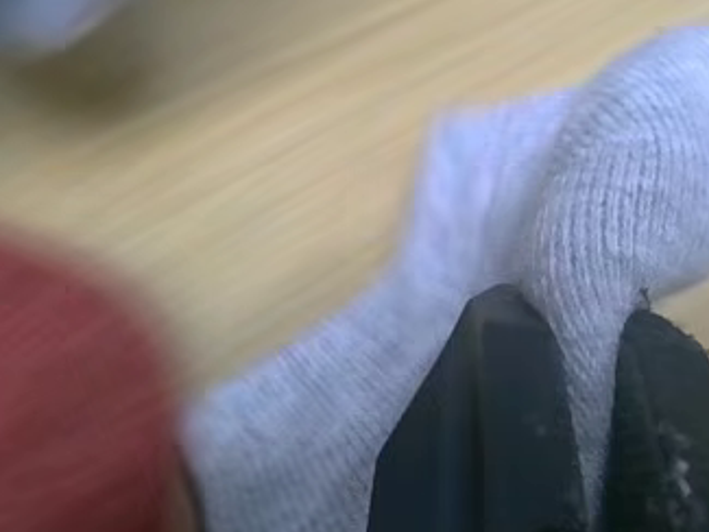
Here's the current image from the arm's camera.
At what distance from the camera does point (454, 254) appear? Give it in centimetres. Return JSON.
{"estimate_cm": 11.8}

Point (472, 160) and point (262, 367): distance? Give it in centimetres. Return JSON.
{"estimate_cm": 4.2}

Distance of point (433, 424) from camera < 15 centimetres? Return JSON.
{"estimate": true}

